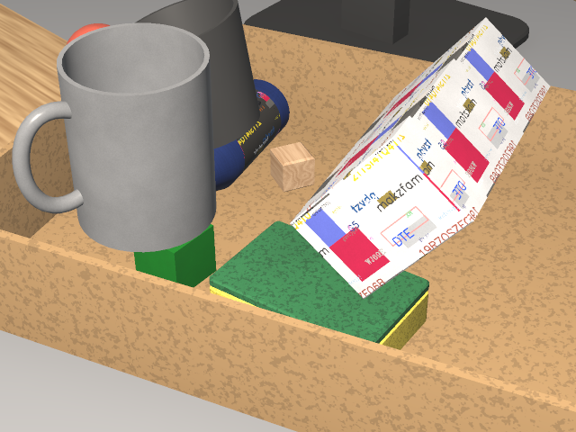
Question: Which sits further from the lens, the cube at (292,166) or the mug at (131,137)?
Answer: the cube

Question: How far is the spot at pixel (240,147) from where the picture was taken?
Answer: 753mm

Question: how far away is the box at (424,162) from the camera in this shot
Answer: 562mm

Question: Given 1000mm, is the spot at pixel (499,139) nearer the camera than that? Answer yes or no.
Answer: yes

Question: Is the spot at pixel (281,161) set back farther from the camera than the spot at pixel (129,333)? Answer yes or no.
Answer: yes

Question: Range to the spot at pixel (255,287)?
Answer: 630mm

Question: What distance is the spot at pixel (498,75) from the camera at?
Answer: 661mm

